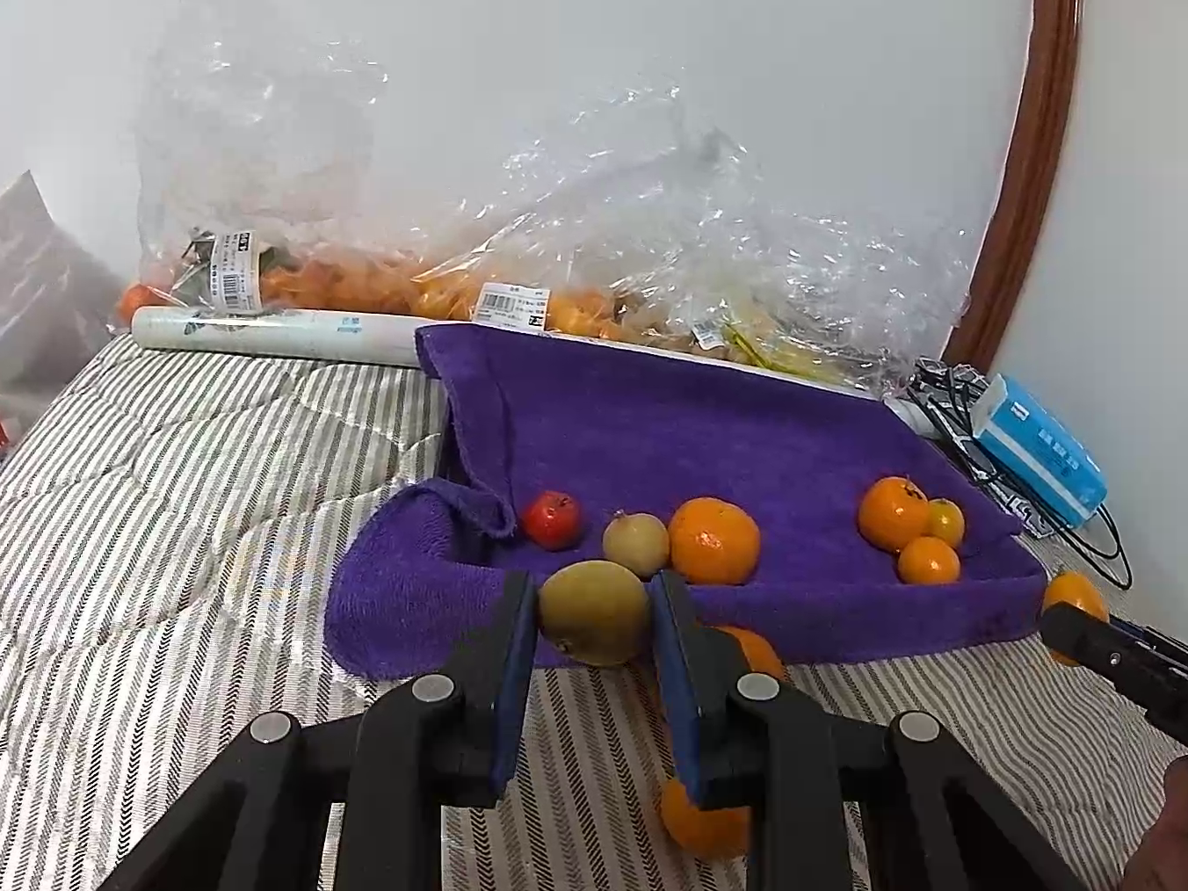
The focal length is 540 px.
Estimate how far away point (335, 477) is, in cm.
23.7
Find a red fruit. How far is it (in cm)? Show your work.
Position in the image: (554, 525)
Endpoints: (534, 500), (575, 542)
Span in the image = sqrt((575 - 534)^2 + (542 - 500)^2) = 59 px
Actual span: about 2.4 cm
Depth = focal length * actual span / span in the image = 540 * 2.4 / 59 = 22.0 cm
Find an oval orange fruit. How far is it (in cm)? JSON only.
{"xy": [715, 541], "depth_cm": 21.3}
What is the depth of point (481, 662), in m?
0.09
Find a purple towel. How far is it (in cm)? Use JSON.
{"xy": [627, 430], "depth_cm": 32.5}
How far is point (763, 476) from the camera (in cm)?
31.8
